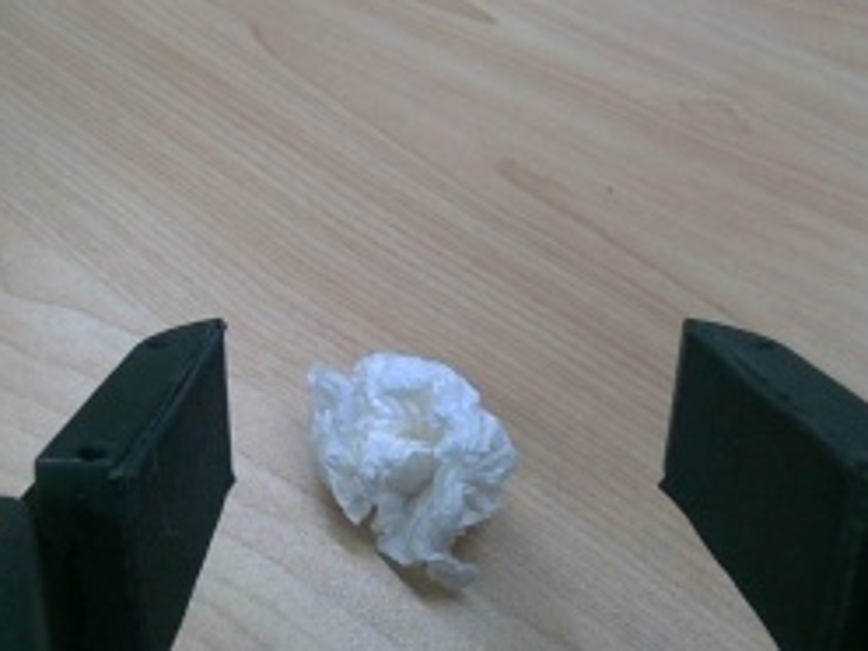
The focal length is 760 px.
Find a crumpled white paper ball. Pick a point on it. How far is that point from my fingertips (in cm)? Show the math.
Where the fingertips would meet: pixel (447, 365), depth ≈ 11.2 cm
Crumpled white paper ball: pixel (411, 456), depth ≈ 13.4 cm
Forward = object depth - fingertip depth = 13.4 - 11.2 = 2.2 cm
Right of the fingertips ≈ -0.5 cm
Down from the fingertips ≈ 1.7 cm
Straight-line distance = sqrt(forward^2 + right^2 + down^2) = sqrt(2.2^2 + (-0.5)^2 + 1.7^2) = 2.8 cm
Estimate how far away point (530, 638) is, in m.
0.144
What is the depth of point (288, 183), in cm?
20.4
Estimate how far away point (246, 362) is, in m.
0.174
